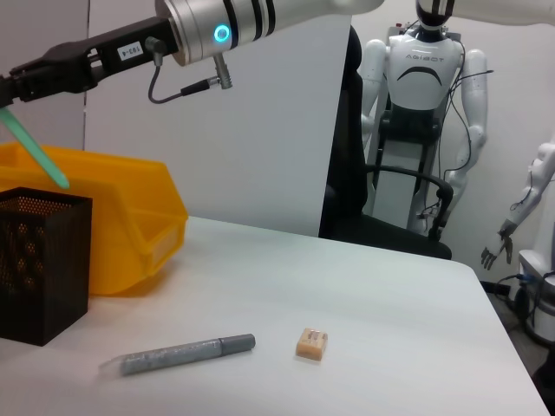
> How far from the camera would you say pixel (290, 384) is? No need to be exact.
about 16 inches
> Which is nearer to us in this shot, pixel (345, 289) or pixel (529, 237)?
pixel (345, 289)
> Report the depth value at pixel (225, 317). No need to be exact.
about 20 inches
